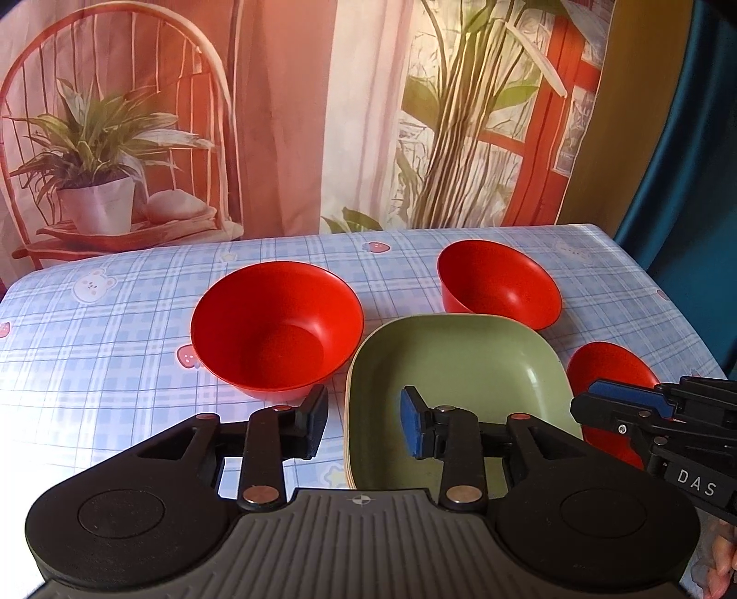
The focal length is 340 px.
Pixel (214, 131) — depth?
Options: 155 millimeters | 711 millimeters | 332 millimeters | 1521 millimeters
332 millimeters
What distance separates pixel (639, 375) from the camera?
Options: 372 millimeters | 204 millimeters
204 millimeters
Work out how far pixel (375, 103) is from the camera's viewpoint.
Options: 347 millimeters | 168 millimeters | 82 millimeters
347 millimeters
